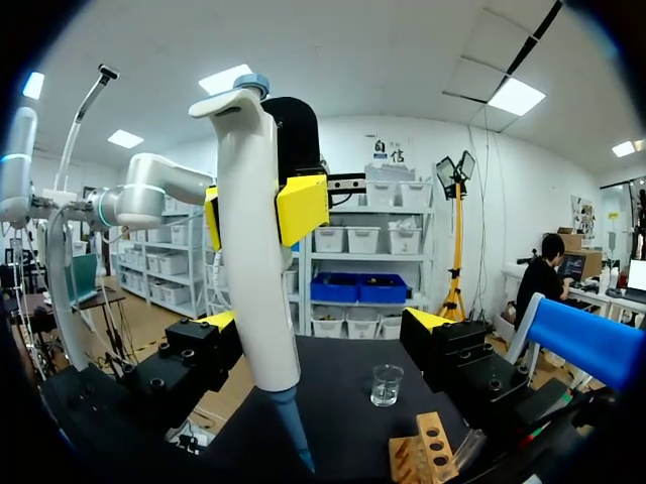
- If you stretched a string from the spot at pixel [432, 186] straight to the spot at pixel [393, 333], how long would it be?
- 1.45 m.
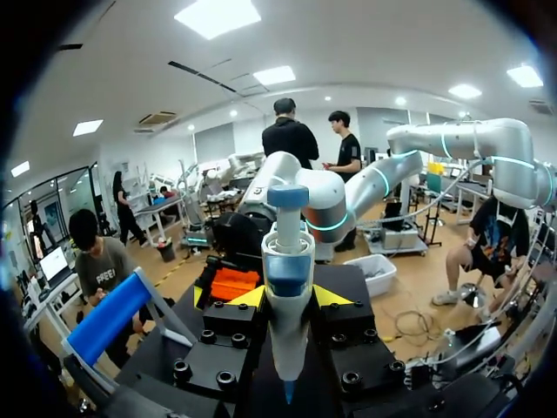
- If you stretched a string from the spot at pixel [145, 270] straight to the spot at pixel [404, 259], how long would it be?
- 3.56 m.
